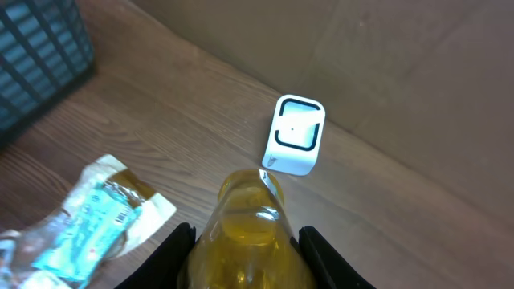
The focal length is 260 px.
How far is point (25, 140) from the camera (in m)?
0.444
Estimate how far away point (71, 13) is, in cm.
39.9
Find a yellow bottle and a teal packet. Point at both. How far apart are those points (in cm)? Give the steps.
Yellow bottle: pixel (243, 257), depth: about 8.2 cm
Teal packet: pixel (106, 215), depth: about 37.0 cm
Gap across the image: about 22.0 cm
Depth gap = 37.0 - 8.2 = 28.8 cm
Total distance = sqrt(gap across the image^2 + depth gap^2) = sqrt(22.0^2 + 28.8^2) = 36.2 cm
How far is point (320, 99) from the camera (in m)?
0.523
